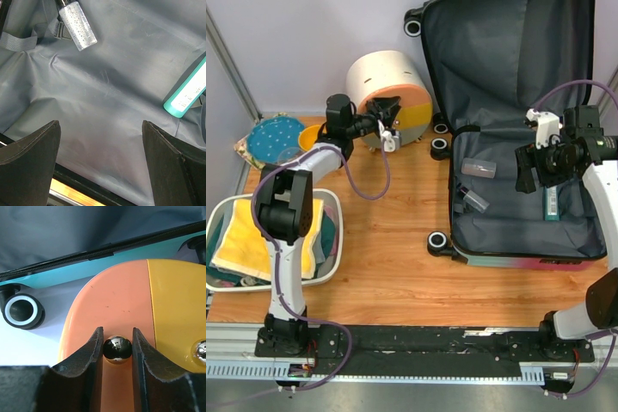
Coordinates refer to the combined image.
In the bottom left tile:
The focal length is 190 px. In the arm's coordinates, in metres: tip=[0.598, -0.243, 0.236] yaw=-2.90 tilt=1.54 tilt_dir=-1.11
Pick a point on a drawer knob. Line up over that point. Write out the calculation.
Drawer knob: pixel (116, 349)
Spot straight below the gripper: (119, 332)
Gap right in the image ~ 0.019 m
Gap up in the image ~ -0.019 m
Image right, in the arm's axes = (cos(yaw), sin(yaw)) = (cos(-2.90), sin(-2.90)) = (-0.971, -0.239)
Image up, in the arm's axes = (-sin(yaw), cos(yaw)) = (0.239, -0.971)
Move = gap right * image right + gap up * image up = 0.019 * (-0.971, -0.239) + (-0.019) * (0.239, -0.971) = (-0.023, 0.014) m
New position = tip + move = (0.598, -0.243) + (-0.023, 0.014) = (0.575, -0.229) m
Length of the move = sqrt((-0.023)**2 + 0.014**2) = 0.027 m
Lined up to begin with (within 0.02 m)? 0.027 >= 0.02, so no
